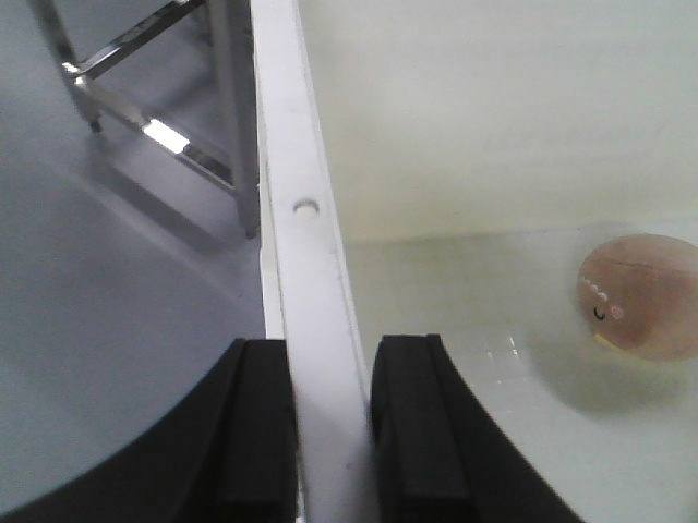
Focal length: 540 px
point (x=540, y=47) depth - 26.9 centimetres
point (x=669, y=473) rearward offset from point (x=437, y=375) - 21.8 centimetres
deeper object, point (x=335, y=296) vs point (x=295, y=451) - Point (x=335, y=296)
